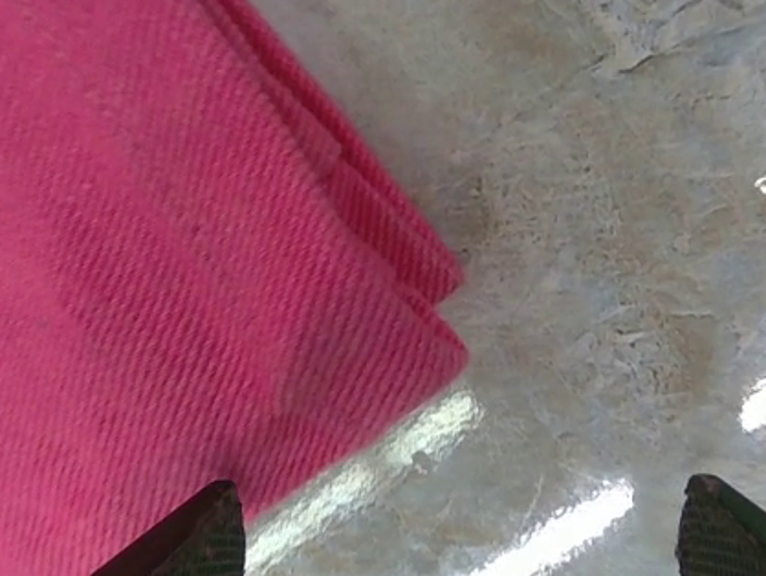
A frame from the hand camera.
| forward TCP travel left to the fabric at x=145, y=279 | 0.5 inches |
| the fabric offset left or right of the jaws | left 1.7 inches |
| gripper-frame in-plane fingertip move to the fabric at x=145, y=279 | left 1.7 inches; up 1.1 inches |
